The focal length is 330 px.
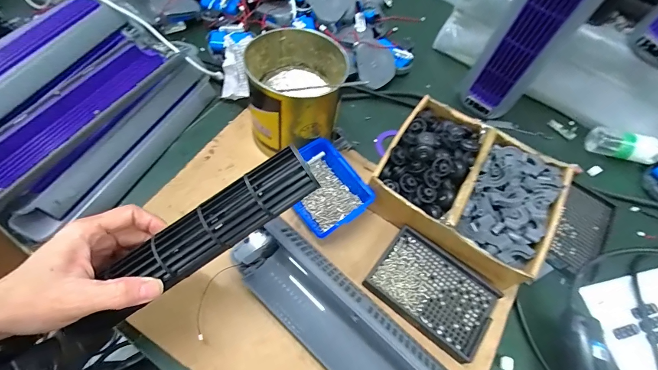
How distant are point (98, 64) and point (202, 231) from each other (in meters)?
0.300

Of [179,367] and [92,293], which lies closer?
[92,293]

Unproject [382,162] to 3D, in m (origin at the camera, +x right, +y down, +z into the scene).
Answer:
(0.064, -0.027, 0.388)

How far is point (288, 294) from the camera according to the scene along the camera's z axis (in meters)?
0.363

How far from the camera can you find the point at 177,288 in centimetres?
35.5

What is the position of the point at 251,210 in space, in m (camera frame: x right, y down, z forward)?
(-0.060, 0.020, 0.253)

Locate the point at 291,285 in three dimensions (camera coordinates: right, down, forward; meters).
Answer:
(-0.042, 0.113, 0.365)

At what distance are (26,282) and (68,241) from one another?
0.034 meters

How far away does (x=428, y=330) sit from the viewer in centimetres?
35.5

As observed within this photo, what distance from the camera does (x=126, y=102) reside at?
15.01 inches

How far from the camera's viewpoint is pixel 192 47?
456mm

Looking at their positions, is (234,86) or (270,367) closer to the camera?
(270,367)

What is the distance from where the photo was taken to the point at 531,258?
1.153 feet

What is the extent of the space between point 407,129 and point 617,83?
0.362 meters

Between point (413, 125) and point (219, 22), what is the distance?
13.96 inches

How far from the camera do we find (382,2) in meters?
0.636

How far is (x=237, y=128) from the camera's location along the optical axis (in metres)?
0.465

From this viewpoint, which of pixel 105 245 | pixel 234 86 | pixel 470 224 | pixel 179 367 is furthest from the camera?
pixel 234 86

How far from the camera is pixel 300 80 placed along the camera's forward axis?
45.0cm

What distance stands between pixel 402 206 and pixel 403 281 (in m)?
0.087

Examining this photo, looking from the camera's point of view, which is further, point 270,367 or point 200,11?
point 200,11

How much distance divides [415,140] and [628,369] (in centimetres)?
34.9

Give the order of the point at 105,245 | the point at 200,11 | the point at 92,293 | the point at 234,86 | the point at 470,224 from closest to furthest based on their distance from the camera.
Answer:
the point at 92,293, the point at 105,245, the point at 470,224, the point at 234,86, the point at 200,11
